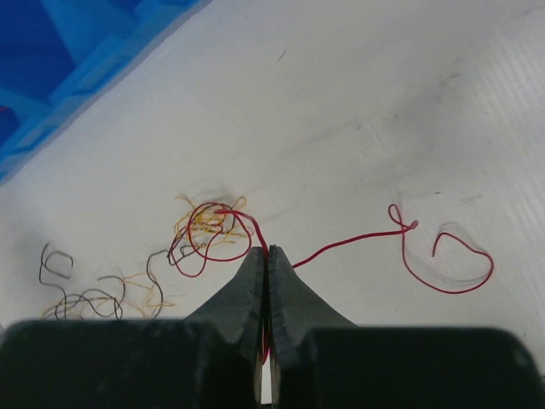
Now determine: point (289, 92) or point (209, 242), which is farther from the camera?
point (209, 242)

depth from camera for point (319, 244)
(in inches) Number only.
14.4

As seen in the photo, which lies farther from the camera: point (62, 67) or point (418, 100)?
point (62, 67)

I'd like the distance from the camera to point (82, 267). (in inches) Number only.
21.5

